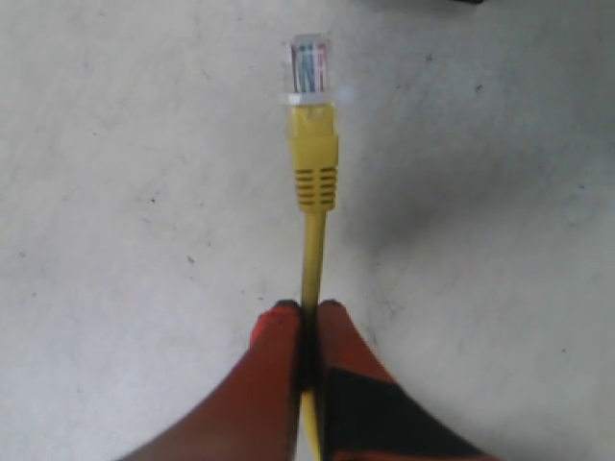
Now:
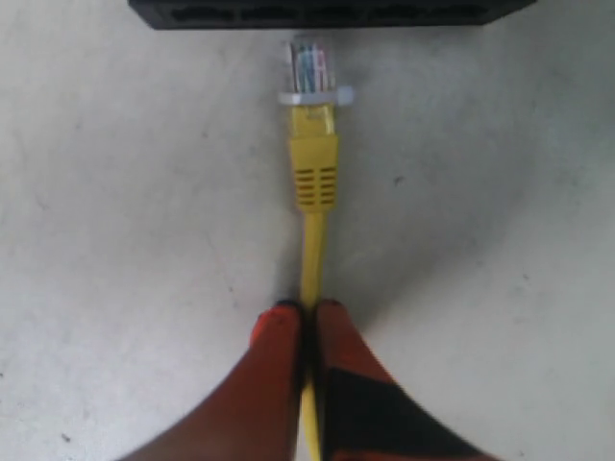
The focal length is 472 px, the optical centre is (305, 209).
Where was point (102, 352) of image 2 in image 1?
[229, 196]
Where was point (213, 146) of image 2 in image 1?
[335, 44]
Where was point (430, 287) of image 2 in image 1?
[497, 183]
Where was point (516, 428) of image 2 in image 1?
[561, 323]
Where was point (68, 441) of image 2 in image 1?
[192, 263]
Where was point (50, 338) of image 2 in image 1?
[193, 178]
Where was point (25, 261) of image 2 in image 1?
[186, 115]
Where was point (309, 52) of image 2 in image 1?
moved
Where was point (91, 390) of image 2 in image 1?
[216, 224]
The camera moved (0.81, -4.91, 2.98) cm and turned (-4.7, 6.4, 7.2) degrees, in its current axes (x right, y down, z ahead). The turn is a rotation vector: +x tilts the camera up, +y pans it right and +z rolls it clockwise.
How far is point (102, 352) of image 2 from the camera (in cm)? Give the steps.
Match in image 1: (229, 196)
Lens distortion: small
Corrected for the turn = (229, 196) rotated by (4.7, -6.4, -7.2) degrees = (170, 170)
Disparity in y = 170 - 352 = -182 px
Pixels from centre = 170 - 209 = -39 px
Depth = (focal length * move down - pixels from centre * move ahead) / disparity = (472 * (-4.91) - (-39) * 2.98) / (-182) = (-2317.52 - (-116.22)) / (-182) = -2201.3 / (-182) = 12.1 cm
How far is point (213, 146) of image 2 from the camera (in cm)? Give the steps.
Match in image 1: (335, 44)
Lens distortion: small
Corrected for the turn = (335, 44) rotated by (4.7, -6.4, -7.2) degrees = (258, 0)
Disparity in y = 0 - 146 = -146 px
Pixels from centre = 0 - 209 = -209 px
Depth = (focal length * move down - pixels from centre * move ahead) / disparity = (472 * (-4.91) - (-209) * 2.98) / (-146) = (-2317.52 - (-622.82)) / (-146) = -1694.7 / (-146) = 11.6 cm
